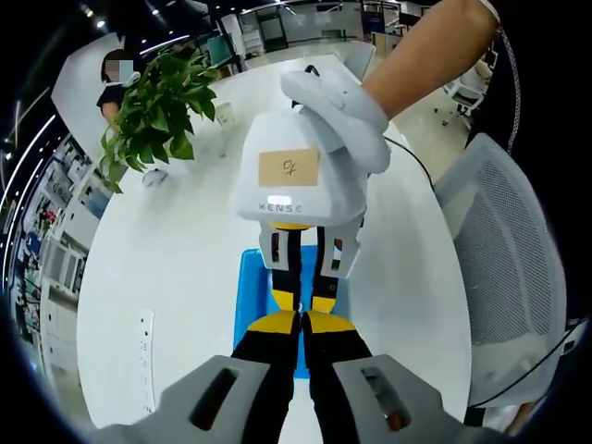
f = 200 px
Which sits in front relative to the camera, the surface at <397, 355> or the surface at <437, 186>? The surface at <397, 355>.
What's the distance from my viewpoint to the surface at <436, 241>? 10.5 inches.
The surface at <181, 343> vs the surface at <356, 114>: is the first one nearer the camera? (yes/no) No.
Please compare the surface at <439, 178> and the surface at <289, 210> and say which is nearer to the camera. The surface at <289, 210>.
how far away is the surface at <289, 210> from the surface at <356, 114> 1.8 inches.
